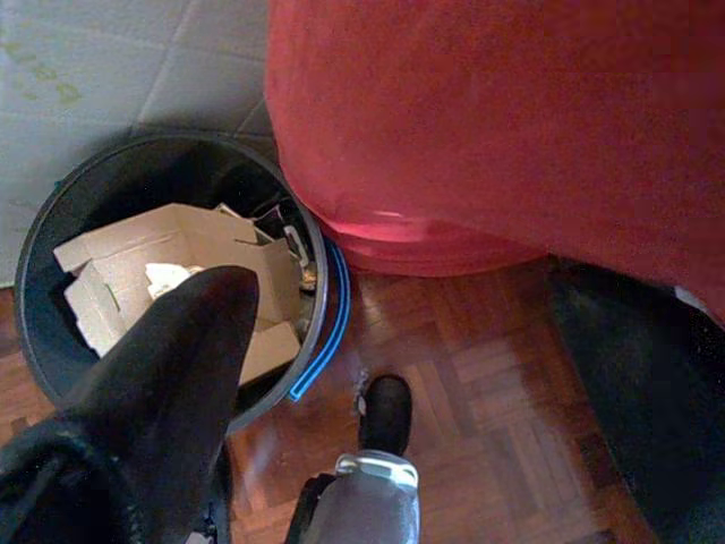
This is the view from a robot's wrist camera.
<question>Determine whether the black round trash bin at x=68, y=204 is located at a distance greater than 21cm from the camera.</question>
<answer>yes</answer>
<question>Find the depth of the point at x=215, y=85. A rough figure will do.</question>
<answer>From the viewpoint of this photo, the point at x=215, y=85 is 44cm away.</answer>
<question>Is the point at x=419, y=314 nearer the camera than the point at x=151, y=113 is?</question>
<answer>no</answer>
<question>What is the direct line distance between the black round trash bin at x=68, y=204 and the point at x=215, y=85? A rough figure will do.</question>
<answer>Between the black round trash bin at x=68, y=204 and the point at x=215, y=85, the distance is 19cm.</answer>
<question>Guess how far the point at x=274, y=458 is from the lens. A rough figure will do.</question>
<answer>The depth of the point at x=274, y=458 is 67cm.</answer>
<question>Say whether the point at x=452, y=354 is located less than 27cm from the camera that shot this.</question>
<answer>no</answer>
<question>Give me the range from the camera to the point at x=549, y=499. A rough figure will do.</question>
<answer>From the viewpoint of this photo, the point at x=549, y=499 is 62cm away.</answer>
